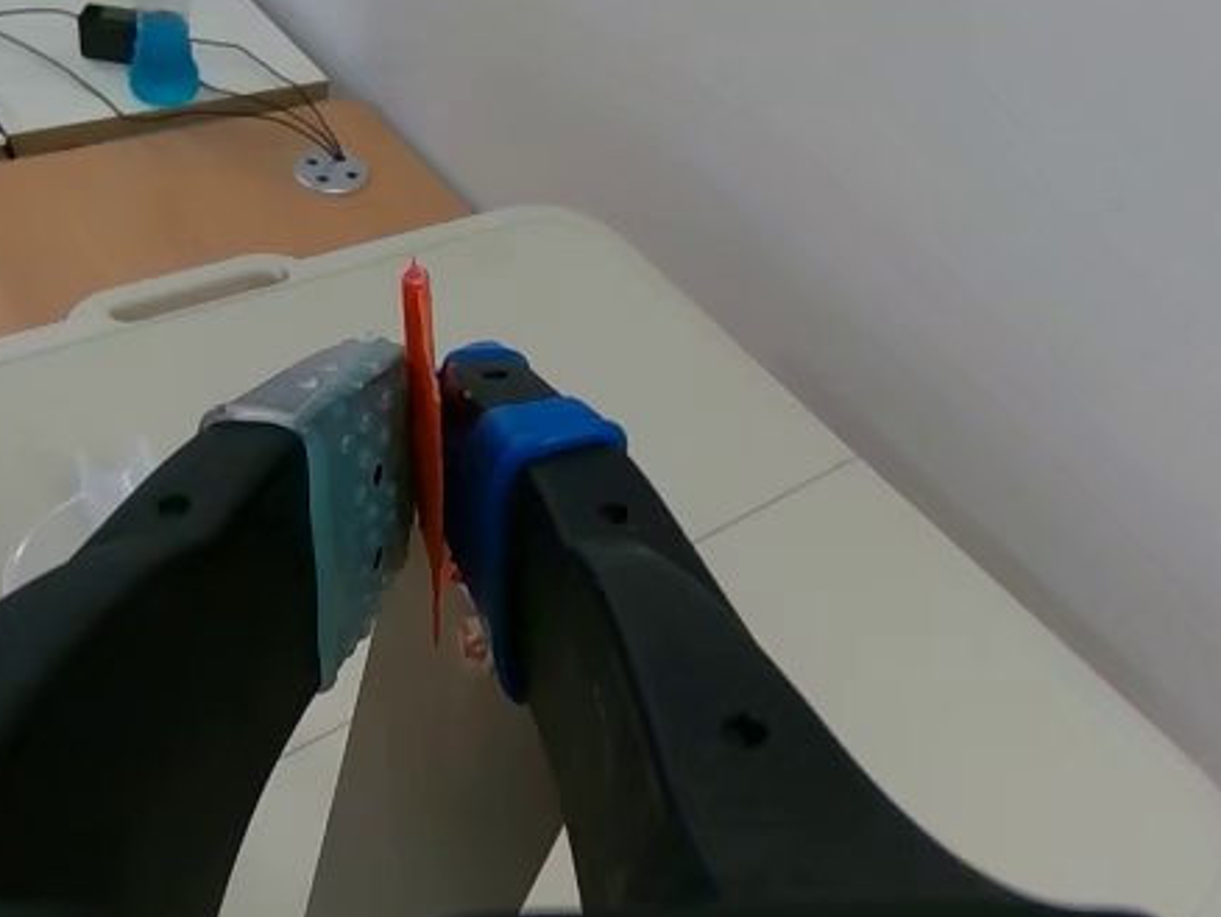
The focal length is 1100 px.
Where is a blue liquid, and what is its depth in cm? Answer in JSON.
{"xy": [165, 76], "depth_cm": 109.6}
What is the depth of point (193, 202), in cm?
101.0
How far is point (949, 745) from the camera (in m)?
0.500
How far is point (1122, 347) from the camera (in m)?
0.627
